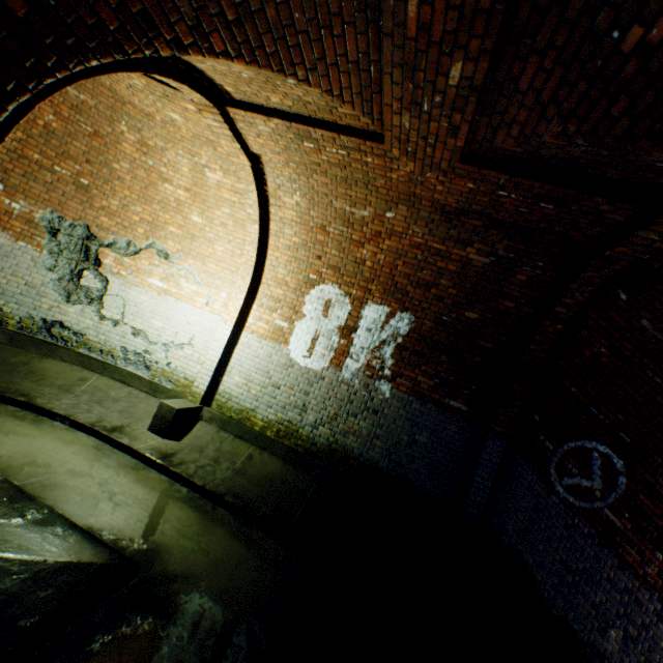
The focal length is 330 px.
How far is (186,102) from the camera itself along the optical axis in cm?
429

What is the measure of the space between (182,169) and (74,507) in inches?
206

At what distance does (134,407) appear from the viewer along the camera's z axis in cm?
589

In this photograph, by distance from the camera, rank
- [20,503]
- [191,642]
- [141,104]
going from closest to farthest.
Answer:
1. [191,642]
2. [20,503]
3. [141,104]

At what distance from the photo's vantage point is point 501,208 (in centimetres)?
385

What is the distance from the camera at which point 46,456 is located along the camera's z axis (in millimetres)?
3998

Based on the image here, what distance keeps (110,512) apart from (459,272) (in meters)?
5.37

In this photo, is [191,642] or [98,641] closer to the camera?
[98,641]

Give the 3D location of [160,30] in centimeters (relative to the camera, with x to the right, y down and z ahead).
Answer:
(-121, -212, 233)

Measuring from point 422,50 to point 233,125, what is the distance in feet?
8.96

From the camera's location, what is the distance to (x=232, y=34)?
2531 mm

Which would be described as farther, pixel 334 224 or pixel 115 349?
pixel 115 349

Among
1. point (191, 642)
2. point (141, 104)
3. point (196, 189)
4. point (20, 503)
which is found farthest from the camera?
point (196, 189)

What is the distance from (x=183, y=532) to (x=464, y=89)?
5043mm

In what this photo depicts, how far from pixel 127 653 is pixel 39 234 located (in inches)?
263

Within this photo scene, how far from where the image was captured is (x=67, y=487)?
11.9 feet

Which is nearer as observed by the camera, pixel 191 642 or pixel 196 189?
pixel 191 642

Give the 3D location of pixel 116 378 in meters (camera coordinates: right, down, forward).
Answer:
(-4.13, 0.90, 6.36)

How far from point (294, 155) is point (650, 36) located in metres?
3.59

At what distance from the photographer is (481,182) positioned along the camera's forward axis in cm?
357

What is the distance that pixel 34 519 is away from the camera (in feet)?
9.30

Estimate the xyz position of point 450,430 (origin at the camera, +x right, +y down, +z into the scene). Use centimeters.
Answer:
(196, 164, 548)

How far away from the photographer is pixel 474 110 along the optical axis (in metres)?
2.79
